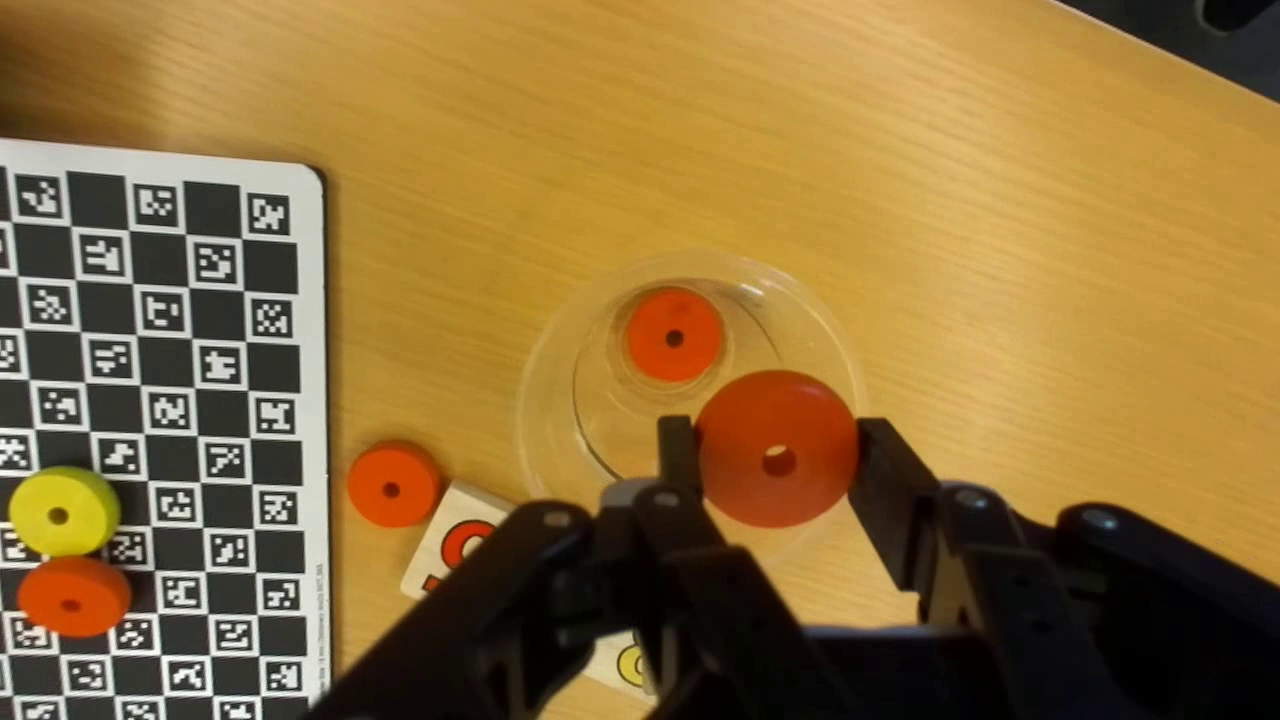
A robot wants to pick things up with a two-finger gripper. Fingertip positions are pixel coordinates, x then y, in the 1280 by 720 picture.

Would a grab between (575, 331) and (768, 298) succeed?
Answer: Yes

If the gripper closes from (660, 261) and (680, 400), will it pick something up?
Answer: Yes

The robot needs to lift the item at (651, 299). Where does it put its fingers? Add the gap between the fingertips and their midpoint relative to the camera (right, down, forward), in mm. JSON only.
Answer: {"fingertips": [[602, 356], [746, 306]], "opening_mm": 61, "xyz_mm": [13, -14, 296]}

